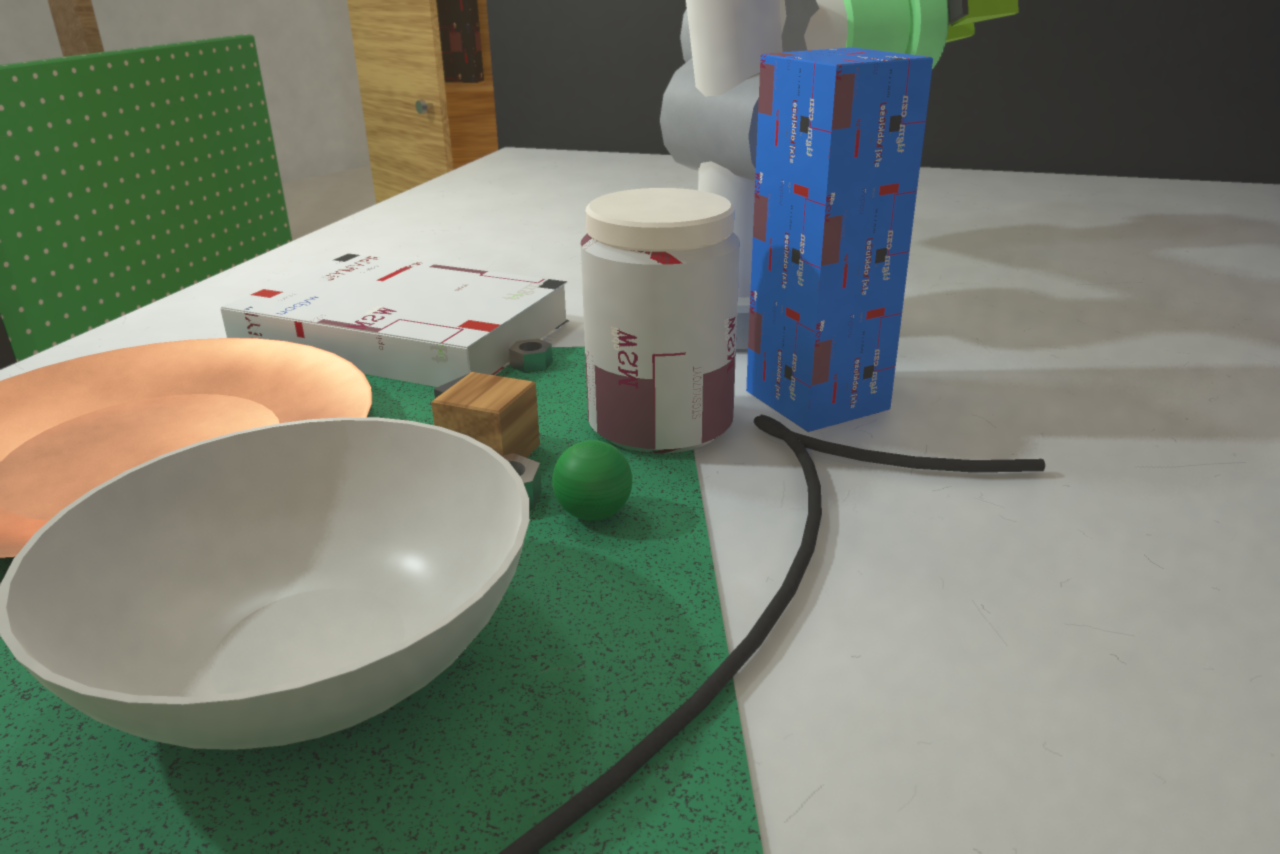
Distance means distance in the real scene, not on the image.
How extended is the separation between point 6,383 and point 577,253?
474mm

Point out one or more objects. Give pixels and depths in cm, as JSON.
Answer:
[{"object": "plate", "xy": [150, 413], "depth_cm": 57.4}, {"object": "nut", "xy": [531, 355], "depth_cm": 62.7}]

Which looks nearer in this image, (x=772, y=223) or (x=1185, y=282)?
(x=772, y=223)

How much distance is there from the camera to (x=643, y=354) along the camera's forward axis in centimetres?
49.5

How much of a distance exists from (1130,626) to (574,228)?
2.288ft

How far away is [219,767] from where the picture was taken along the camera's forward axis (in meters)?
0.329

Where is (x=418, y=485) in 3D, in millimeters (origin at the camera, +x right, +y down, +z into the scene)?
(-102, 27, 430)

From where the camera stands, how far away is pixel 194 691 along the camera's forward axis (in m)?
0.355

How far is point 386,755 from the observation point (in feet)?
1.092

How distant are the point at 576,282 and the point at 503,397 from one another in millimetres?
328

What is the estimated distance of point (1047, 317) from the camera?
719 mm

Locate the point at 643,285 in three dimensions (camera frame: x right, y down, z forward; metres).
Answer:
(0.002, -0.073, 0.478)

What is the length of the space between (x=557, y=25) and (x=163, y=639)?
109.6cm

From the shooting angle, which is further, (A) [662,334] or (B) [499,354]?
(B) [499,354]

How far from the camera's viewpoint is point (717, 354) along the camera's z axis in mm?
508

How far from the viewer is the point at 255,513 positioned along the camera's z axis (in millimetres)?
425

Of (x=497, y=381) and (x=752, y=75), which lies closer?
(x=497, y=381)

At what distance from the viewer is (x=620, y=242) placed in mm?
476
